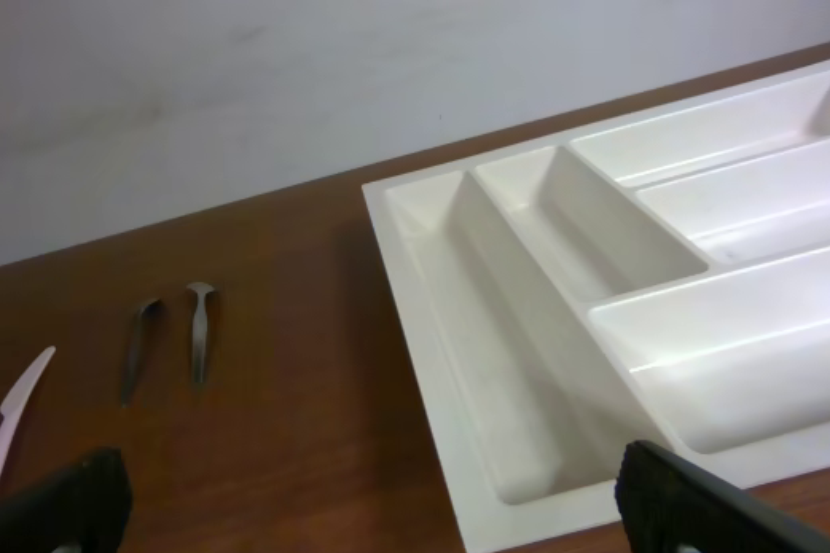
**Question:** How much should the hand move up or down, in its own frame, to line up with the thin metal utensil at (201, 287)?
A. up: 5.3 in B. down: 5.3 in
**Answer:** B

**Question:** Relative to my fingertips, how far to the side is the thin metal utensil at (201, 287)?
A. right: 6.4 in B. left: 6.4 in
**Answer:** B

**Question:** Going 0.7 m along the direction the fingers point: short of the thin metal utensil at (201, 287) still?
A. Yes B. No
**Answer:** B

